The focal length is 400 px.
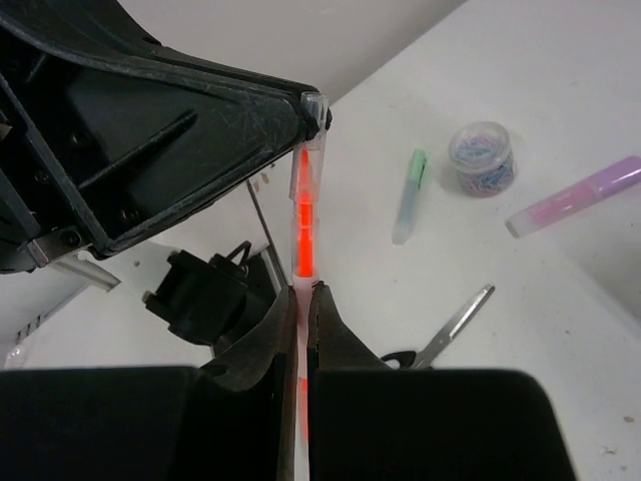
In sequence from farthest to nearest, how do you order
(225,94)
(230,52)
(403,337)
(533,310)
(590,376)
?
(230,52), (403,337), (533,310), (590,376), (225,94)

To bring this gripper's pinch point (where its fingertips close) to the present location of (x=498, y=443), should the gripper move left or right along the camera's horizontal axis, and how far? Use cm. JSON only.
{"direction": "right", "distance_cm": 1.9}

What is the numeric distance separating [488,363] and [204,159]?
1.024 ft

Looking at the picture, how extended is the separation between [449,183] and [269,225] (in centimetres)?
25.3

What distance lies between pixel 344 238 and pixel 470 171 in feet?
0.552

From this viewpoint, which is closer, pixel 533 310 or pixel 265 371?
pixel 265 371

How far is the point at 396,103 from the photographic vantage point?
55.5 cm

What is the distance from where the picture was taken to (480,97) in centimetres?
48.4

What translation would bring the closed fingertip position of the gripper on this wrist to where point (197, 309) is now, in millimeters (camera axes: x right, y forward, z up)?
(-111, 219, -42)

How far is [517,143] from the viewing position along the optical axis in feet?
1.407

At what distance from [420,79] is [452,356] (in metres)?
0.385

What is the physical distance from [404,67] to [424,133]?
144 millimetres

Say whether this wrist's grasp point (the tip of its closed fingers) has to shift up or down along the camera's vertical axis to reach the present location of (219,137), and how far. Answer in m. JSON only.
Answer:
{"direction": "up", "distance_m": 0.051}

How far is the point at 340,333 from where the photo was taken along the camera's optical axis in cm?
9.6

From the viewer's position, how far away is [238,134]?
0.388 feet

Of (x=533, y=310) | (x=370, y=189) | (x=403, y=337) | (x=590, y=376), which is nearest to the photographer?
(x=590, y=376)

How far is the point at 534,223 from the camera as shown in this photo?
1.221 ft

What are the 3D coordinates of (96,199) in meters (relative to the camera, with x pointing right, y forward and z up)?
(-0.077, 0.133, 0.015)

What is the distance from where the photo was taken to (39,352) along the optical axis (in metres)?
0.730

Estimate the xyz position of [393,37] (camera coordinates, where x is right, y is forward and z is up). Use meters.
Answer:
(0.112, 0.624, 0.327)

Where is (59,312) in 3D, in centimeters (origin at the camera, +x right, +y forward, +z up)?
(-50.9, 75.8, -13.3)

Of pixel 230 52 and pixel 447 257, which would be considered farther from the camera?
pixel 230 52

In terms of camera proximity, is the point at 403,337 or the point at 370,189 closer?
the point at 403,337

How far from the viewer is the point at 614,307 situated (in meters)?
0.315

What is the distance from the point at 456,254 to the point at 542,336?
0.111 meters

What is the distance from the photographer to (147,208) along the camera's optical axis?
14.2cm

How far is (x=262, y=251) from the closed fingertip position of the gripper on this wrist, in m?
0.407
